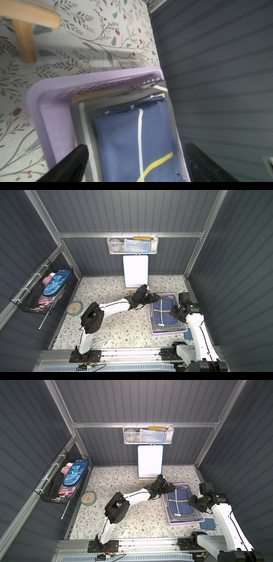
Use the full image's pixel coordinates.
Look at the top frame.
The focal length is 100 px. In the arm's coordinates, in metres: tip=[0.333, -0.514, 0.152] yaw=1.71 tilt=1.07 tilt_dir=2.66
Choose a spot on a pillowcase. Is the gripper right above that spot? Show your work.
Pillowcase: pixel (123, 133)
Where the gripper would land: (108, 143)
Error right in the image ≈ 0.020 m
Error up in the image ≈ 0.009 m
Image right, in the arm's axes = (cos(yaw), sin(yaw)) = (cos(1.71), sin(1.71)) = (-0.139, 0.990)
Image up, in the arm's axes = (-sin(yaw), cos(yaw)) = (-0.990, -0.139)
Move = error right * image right + error up * image up = 0.020 * (-0.139, 0.990) + 0.009 * (-0.990, -0.139) = (-0.012, 0.019) m
Target = tip + move = (0.333, -0.514) + (-0.012, 0.019) = (0.321, -0.495) m
Length of the move = sqrt((-0.012)^2 + 0.019^2) = 0.022 m
Lined up (within 0.02 m)? 0.022 >= 0.02, so no
